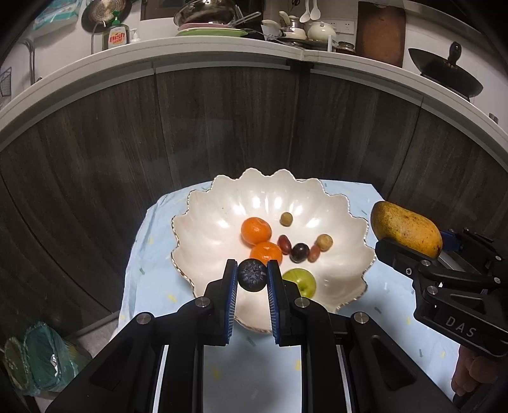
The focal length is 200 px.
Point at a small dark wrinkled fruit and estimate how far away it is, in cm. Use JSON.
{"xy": [252, 275], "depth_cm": 11.2}
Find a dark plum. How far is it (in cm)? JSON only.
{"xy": [300, 253], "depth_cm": 27.4}
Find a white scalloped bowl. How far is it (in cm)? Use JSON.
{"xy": [203, 235], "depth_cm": 29.1}
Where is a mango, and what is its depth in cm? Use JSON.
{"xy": [405, 229], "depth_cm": 11.0}
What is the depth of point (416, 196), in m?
0.377
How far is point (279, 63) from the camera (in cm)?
42.6
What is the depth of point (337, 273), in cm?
25.5
